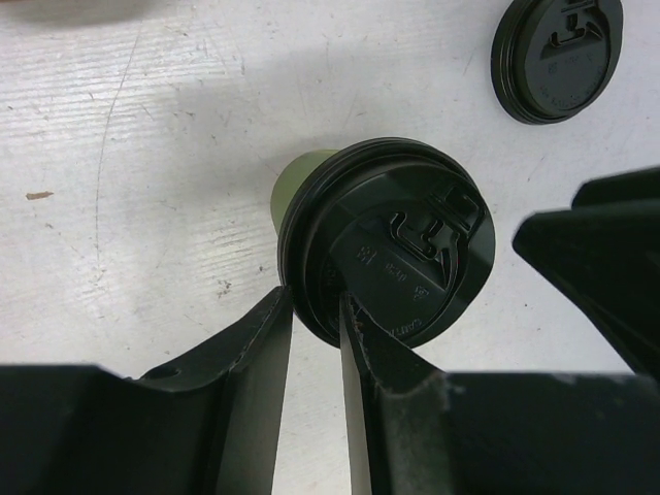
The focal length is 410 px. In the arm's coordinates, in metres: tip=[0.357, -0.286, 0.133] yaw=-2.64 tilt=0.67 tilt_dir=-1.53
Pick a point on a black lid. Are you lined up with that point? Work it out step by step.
Black lid: at (555, 46)
Going straight down, the gripper lands at: (313, 298)
Error right in the picture ~ 0.189 m
Error up in the picture ~ 0.111 m
Picture right, in the arm's axes = (cos(yaw), sin(yaw)) = (cos(-2.64), sin(-2.64)) = (-0.877, -0.481)
Picture up, in the arm's axes = (-sin(yaw), cos(yaw)) = (0.481, -0.877)
Move = error right * picture right + error up * picture up = 0.189 * (-0.877, -0.481) + 0.111 * (0.481, -0.877) = (-0.112, -0.188) m
Goal = tip + move = (0.357, -0.286) + (-0.112, -0.188) = (0.245, -0.474) m
Distance to move = sqrt((-0.112)**2 + (-0.188)**2) = 0.219 m
Lined up (within 0.02 m)? 0.219 >= 0.02, so no
